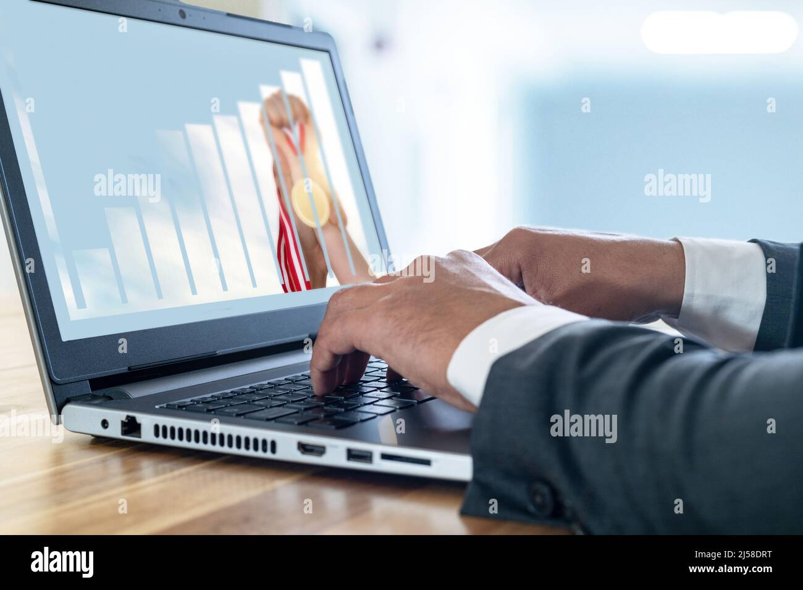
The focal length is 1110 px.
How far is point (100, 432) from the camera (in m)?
0.638
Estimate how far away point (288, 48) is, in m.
0.936
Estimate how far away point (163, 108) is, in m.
0.791
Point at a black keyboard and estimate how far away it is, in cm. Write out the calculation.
Position in the image: (308, 405)
Endpoints: (159, 407), (428, 395)
Apparent span = √((428 − 159)² + (407 − 395)²) = 269 px
Physical span ≈ 15.6 cm
Distance from the camera = focal length × physical span / apparent span = 1110 × 15.6 / 269 = 64.4 cm
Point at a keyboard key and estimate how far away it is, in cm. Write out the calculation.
Position in the image: (270, 413)
Endpoints: (245, 416), (296, 411)
Apparent span = √((296 − 245)² + (416 − 411)²) = 51 px
Physical span ≈ 2.8 cm
Distance from the camera = focal length × physical span / apparent span = 1110 × 2.8 / 51 = 60.9 cm
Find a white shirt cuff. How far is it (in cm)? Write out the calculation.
Position in the image: (500, 344)
Endpoints: (448, 379), (559, 307)
Apparent span = √((559 − 448)² + (379 − 307)²) = 132 px
Physical span ≈ 6.6 cm
Distance from the camera = focal length × physical span / apparent span = 1110 × 6.6 / 132 = 55.5 cm
